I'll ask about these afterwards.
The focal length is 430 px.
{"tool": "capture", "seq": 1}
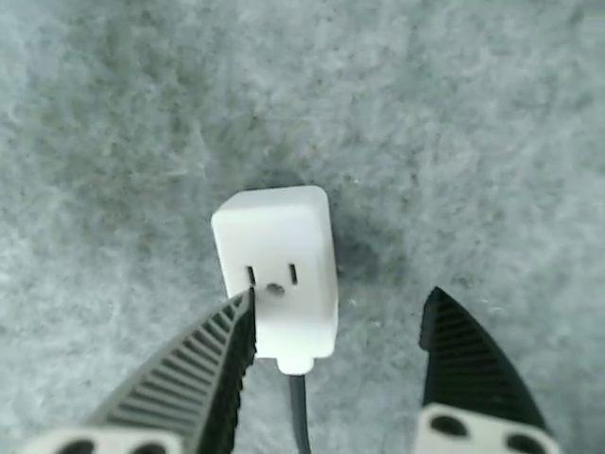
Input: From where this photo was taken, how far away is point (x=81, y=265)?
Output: 140 millimetres
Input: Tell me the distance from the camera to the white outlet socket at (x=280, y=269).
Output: 123 millimetres
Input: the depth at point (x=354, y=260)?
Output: 135 millimetres
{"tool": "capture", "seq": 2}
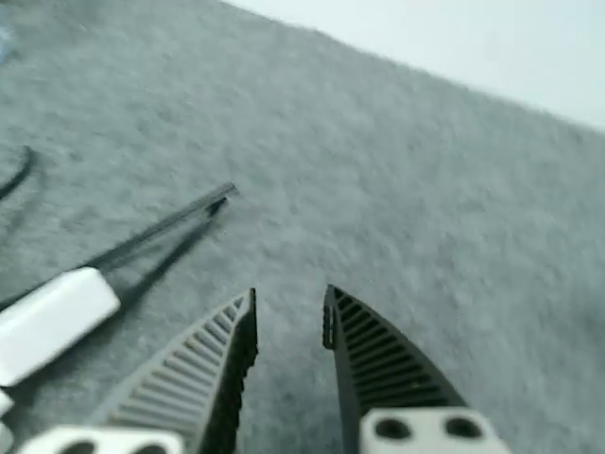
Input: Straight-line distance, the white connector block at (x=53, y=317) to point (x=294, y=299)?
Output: 93 millimetres
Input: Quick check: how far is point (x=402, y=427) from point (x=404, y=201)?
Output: 187 millimetres
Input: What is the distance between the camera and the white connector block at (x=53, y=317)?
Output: 137 millimetres
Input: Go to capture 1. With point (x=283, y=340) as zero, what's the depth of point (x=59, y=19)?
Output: -25 millimetres
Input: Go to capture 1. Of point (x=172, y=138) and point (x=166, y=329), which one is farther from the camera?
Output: point (x=166, y=329)
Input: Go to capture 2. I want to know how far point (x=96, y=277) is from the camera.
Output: 147 millimetres
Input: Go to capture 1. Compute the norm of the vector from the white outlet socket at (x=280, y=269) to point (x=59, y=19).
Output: 87 millimetres
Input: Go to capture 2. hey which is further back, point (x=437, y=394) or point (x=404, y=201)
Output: point (x=404, y=201)
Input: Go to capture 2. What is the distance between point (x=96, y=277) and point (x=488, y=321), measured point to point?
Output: 179 millimetres
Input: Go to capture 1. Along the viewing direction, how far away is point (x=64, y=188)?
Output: 129 millimetres
